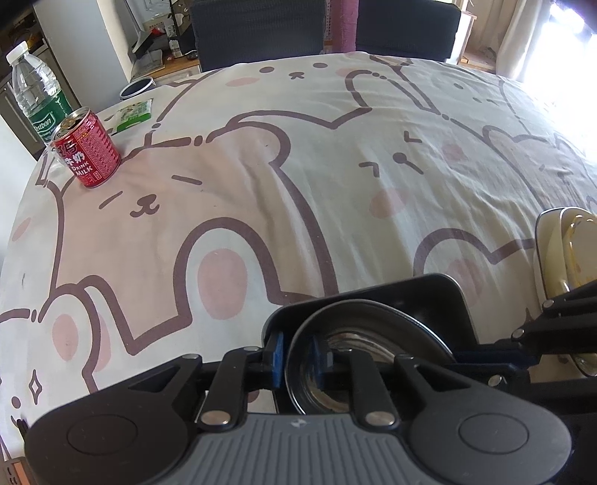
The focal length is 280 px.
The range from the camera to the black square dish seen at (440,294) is 165 millimeters.
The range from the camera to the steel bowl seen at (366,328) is 164 millimeters.
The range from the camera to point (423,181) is 264 millimeters.
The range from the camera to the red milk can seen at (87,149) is 228 millimeters.
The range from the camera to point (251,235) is 239 millimeters.
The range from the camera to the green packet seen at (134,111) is 329 millimeters.
